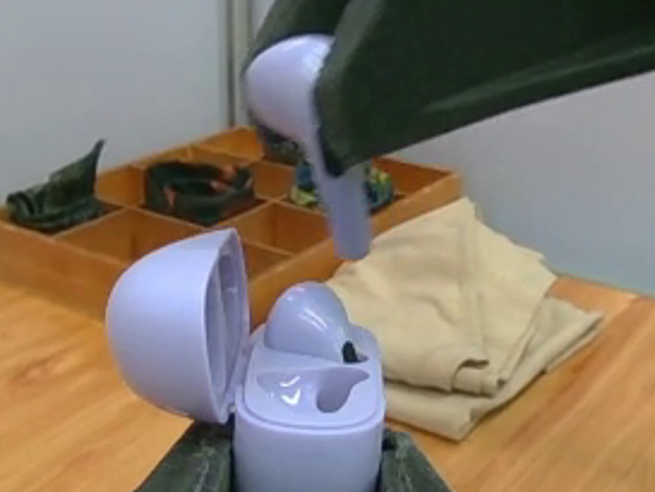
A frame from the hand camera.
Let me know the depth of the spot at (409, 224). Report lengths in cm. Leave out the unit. 73.0
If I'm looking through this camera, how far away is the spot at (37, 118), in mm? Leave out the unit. 811
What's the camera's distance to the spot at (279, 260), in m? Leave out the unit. 0.696
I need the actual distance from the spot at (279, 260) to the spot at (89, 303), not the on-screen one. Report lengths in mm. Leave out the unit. 144
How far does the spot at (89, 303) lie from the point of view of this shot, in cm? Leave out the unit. 69.2
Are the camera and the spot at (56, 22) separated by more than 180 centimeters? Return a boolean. False
